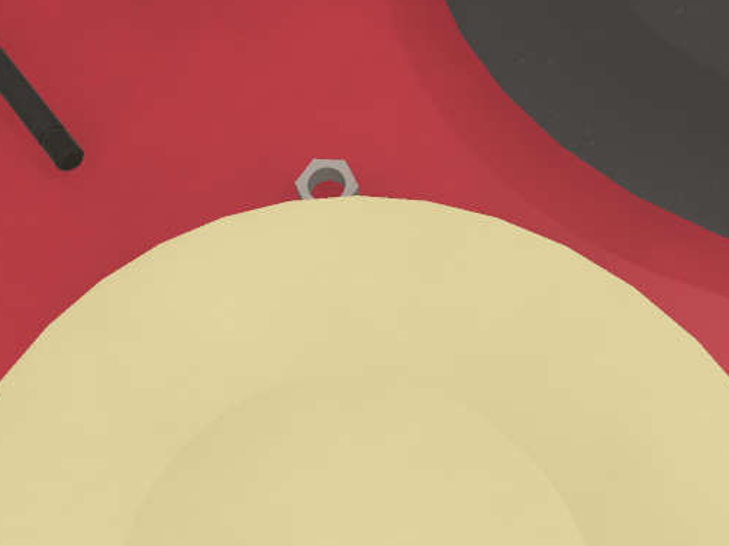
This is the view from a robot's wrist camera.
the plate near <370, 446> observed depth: 18 cm
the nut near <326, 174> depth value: 21 cm
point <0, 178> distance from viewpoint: 22 cm
